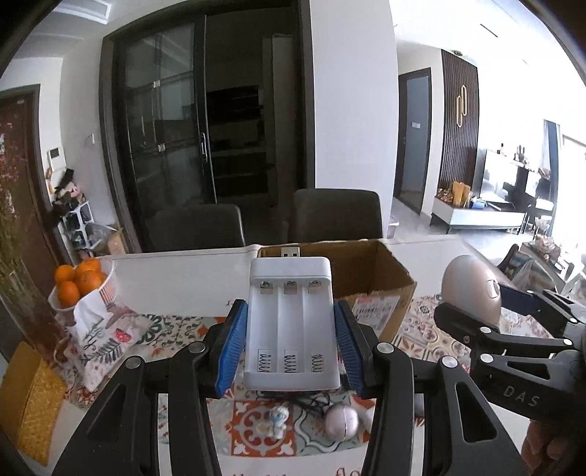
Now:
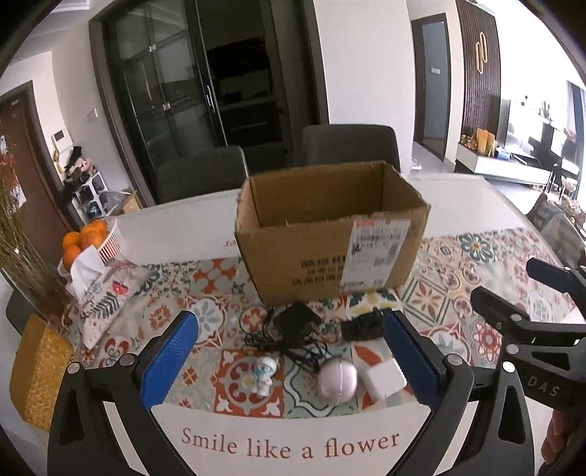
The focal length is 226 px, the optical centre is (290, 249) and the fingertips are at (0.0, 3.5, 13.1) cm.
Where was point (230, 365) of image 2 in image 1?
[243, 415]
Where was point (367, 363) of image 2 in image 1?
[364, 407]
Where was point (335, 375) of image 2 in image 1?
[340, 417]
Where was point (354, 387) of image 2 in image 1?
[355, 426]
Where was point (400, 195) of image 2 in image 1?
[391, 271]
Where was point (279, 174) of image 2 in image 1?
[284, 246]
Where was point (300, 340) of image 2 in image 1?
[307, 390]
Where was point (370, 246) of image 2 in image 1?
[365, 316]
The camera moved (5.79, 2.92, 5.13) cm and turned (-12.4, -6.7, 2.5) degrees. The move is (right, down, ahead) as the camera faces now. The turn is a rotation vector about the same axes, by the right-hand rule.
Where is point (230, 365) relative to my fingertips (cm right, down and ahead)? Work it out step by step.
Same point in image 1: (243, 415)
Lens distortion: noticeable, but triangulation still works here
Corrected for the turn = (243, 415) rotated by (12.4, 6.7, -2.5) degrees = (279, 348)
Parallax in x = 279 - 230 = 49 px
Pixels from centre = 279 - 290 = -11 px
Depth = (focal length * move right - pixels from centre * move ahead) / parallax = (226 * 5.79 - (-11) * 5.13) / 49 = (1308.54 - (-56.43)) / 49 = 1364.97 / 49 = 27.9 cm
Right of the camera ≈ -8.5 cm
Down from the camera ≈ 16.4 cm
Offset = (right, down, depth) - fingertips = (-8.5, 16.4, 27.9) - (0.0, 3.5, 13.1) = (-8.5, 12.9, 14.8) cm
Would closing now pinch that exact spot? no
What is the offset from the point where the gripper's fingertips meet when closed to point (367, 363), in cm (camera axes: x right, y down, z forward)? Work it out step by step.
Same point in image 1: (364, 407)
Lens distortion: too large to triangulate
Depth by eye ≈ 26.0 cm
Right of the camera ≈ 10.3 cm
Down from the camera ≈ 15.3 cm
Offset = (right, down, depth) - fingertips = (10.3, 15.3, 26.0) - (0.0, 3.5, 13.1) = (10.3, 11.8, 12.9) cm
Would closing now pinch that exact spot? no
